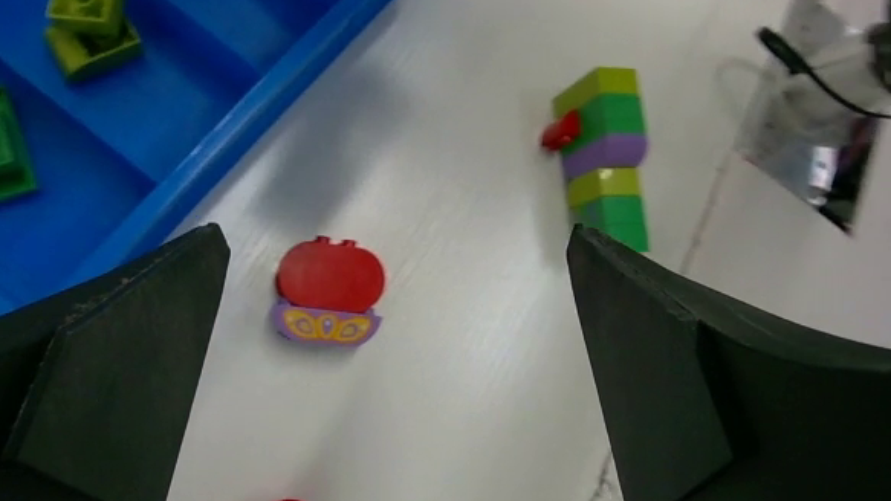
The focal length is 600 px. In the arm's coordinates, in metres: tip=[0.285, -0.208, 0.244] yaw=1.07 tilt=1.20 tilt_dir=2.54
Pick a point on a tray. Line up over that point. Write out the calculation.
Tray: pixel (260, 2)
Where the gripper would land: (316, 311)
Gap right in the image ≈ -0.046 m
Gap up in the image ≈ 0.207 m
Image right, in the arm's axes = (cos(yaw), sin(yaw)) = (cos(1.07), sin(1.07)) = (0.480, 0.877)
Image up, in the arm's axes = (-sin(yaw), cos(yaw)) = (-0.877, 0.480)
Move = gap right * image right + gap up * image up = -0.046 * (0.480, 0.877) + 0.207 * (-0.877, 0.480) = (-0.204, 0.059) m
New position = tip + move = (0.285, -0.208) + (-0.204, 0.059) = (0.081, -0.149) m
Length of the move = sqrt((-0.204)^2 + 0.059^2) = 0.212 m
Lined up to begin with (within 0.02 m)? 0.212 >= 0.02, so no
